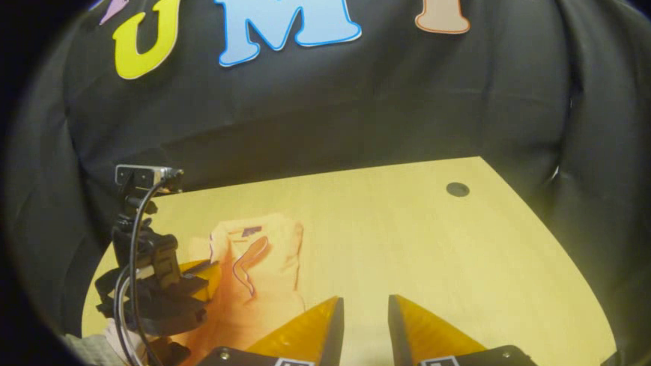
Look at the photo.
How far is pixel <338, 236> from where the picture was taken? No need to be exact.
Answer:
About 18 inches.
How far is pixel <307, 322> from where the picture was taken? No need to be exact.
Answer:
About 4 inches.
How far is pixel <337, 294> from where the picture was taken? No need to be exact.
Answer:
About 13 inches.
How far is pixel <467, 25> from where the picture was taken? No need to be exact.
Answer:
About 17 inches.
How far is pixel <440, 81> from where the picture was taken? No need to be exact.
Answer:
About 21 inches.
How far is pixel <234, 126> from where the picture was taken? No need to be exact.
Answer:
About 25 inches.
